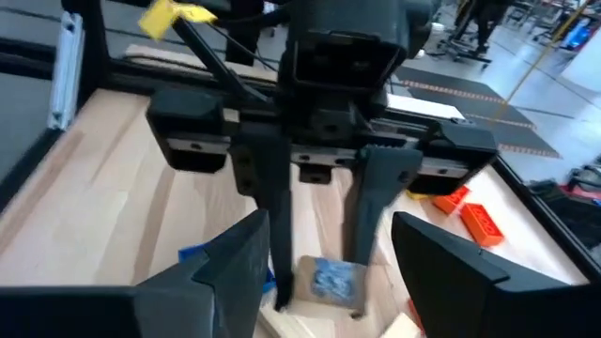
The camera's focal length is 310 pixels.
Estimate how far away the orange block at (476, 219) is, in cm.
42.6
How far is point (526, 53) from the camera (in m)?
4.788
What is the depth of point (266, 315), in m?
0.273
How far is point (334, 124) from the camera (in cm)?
16.4
